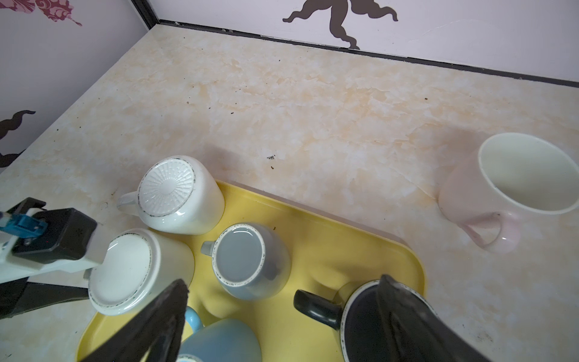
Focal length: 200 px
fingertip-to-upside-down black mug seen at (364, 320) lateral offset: Right 6 centimetres
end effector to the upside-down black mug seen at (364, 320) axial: 3 centimetres
